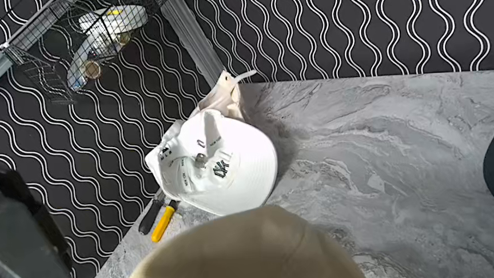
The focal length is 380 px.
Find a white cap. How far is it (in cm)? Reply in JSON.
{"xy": [212, 159], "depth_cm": 76.3}
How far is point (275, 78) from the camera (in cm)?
92.6
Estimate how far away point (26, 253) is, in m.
0.134
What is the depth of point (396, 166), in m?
0.562
